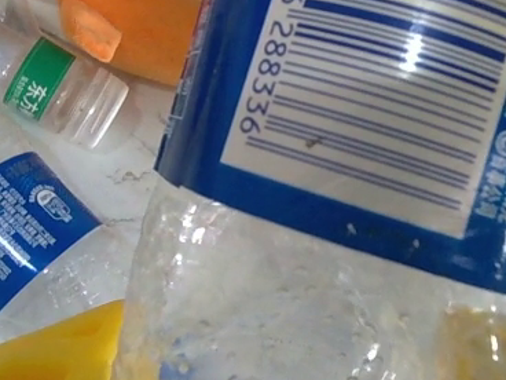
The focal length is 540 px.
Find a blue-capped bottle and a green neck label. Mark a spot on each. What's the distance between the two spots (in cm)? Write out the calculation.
Blue-capped bottle: pixel (404, 61), depth ≈ 5.9 cm
Green neck label: pixel (36, 83), depth ≈ 25.3 cm
Offset in the image plane ≈ 13.7 cm
Depth offset = 25.3 - 5.9 = 19.4 cm
Total distance = sqrt(offset in the image plane^2 + depth offset^2) = sqrt(13.7^2 + 19.4^2) = 23.7 cm
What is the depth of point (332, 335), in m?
0.063
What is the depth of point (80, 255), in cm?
20.2
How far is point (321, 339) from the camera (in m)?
0.063
